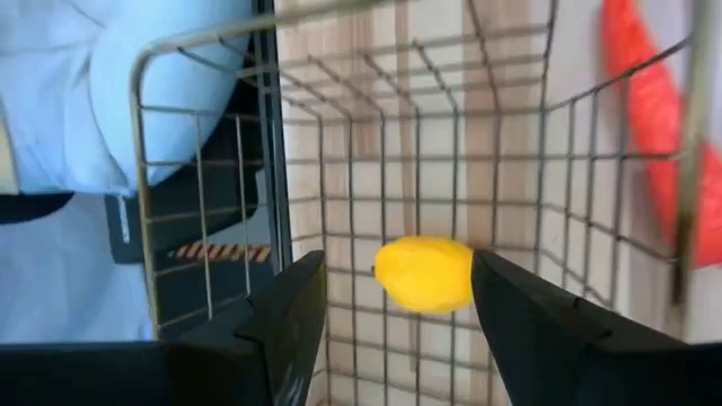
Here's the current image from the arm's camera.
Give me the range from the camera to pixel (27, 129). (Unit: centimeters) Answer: 49.4 cm, roughly.
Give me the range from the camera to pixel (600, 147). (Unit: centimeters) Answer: 20.3 cm, roughly.
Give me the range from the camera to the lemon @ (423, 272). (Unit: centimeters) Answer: 21.1 cm, roughly.
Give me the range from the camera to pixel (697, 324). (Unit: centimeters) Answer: 19.3 cm, roughly.
